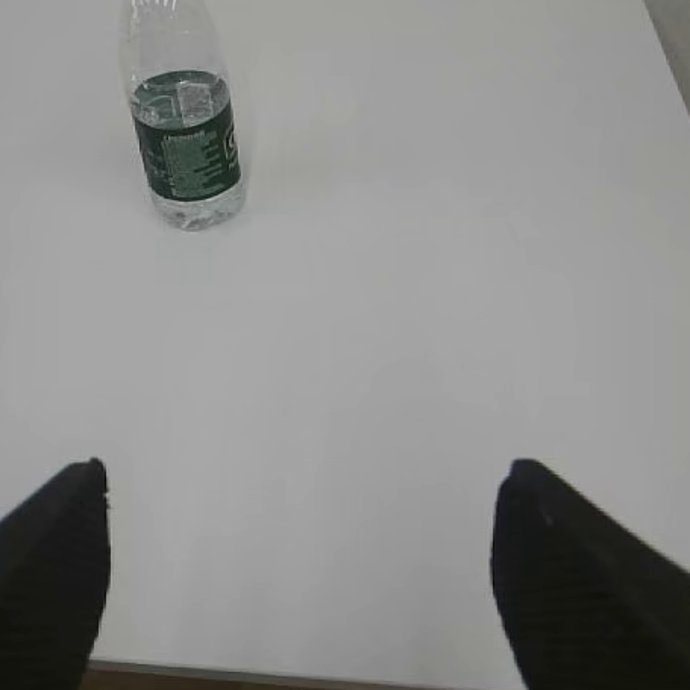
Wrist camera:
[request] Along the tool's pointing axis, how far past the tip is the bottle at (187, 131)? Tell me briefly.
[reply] 13.2 inches ahead.
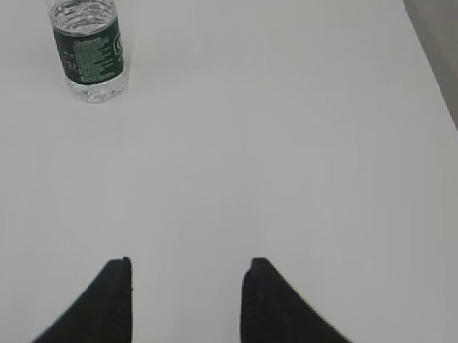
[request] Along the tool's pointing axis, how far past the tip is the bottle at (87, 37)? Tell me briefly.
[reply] 12.9 inches ahead.
